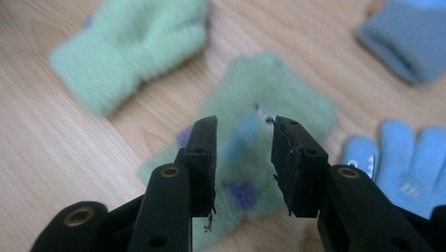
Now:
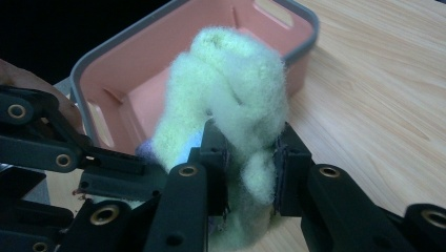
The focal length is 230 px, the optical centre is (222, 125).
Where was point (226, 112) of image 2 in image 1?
moved
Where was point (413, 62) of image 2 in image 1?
out of view
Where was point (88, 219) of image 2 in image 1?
on the gripper
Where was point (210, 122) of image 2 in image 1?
moved
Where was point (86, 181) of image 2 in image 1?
moved
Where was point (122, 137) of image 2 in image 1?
out of view
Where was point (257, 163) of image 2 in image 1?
moved
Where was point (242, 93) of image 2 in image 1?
moved
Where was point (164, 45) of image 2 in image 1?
out of view
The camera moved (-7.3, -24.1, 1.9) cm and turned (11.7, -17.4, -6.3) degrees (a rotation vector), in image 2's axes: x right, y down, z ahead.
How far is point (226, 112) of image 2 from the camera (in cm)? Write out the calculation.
Same point in image 1: it moved, so can't triangulate
Estimated depth ≈ 8.1 cm
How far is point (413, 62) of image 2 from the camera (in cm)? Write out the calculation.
Same point in image 1: out of view, so can't triangulate
Estimated depth ≈ 28.5 cm
